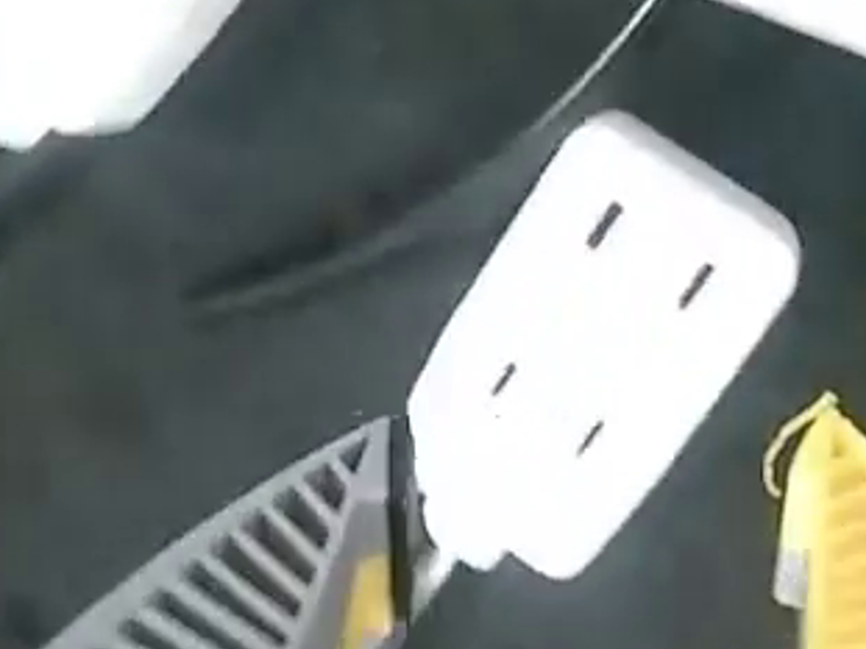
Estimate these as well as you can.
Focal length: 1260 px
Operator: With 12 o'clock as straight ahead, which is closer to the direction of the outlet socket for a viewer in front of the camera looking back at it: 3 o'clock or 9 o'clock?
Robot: 9 o'clock
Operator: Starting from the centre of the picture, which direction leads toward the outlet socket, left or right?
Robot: right
